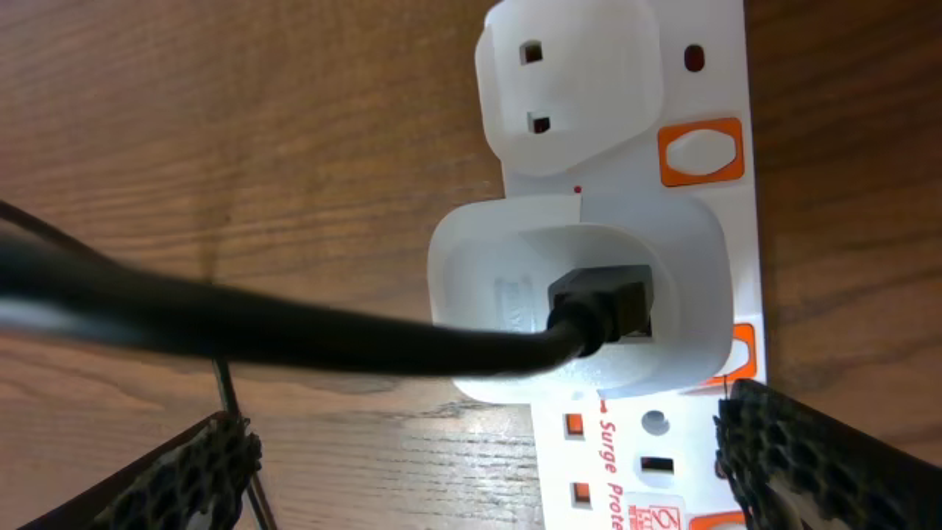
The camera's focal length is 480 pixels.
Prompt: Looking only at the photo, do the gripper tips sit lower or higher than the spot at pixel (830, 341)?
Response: Lower.

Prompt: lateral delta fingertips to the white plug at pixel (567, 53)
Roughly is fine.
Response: 26 mm to the right.

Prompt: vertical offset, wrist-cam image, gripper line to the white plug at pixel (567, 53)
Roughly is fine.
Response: 69 mm up.

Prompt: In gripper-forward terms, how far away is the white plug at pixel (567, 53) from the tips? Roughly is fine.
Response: 65 mm.

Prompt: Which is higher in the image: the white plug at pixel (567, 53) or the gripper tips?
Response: The white plug at pixel (567, 53).

